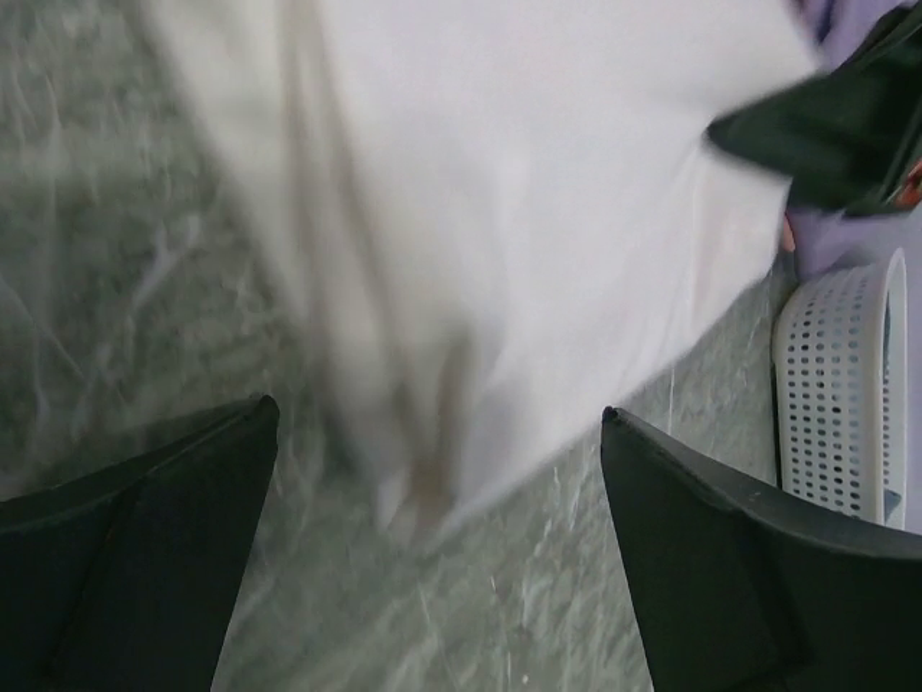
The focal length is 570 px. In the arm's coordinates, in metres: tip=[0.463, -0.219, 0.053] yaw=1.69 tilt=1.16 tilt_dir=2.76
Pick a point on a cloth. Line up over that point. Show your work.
Cloth: at (500, 224)
Where the gripper would land: (351, 410)
Gap right in the picture ≈ 0.063 m
Gap up in the picture ≈ 0.069 m
Picture right, in the arm's axes = (cos(yaw), sin(yaw)) = (cos(1.69), sin(1.69)) = (-0.119, 0.993)
Picture up, in the arm's axes = (-sin(yaw), cos(yaw)) = (-0.993, -0.119)
Move = gap right × picture right + gap up × picture up = 0.063 × (-0.119, 0.993) + 0.069 × (-0.993, -0.119) = (-0.076, 0.054) m
New position = tip + move = (0.463, -0.219) + (-0.076, 0.054) = (0.387, -0.165) m
Length of the move = √((-0.076)² + 0.054²) = 0.093 m
Lined up before the move (within 0.02 m)? 0.093 ≥ 0.02, so no
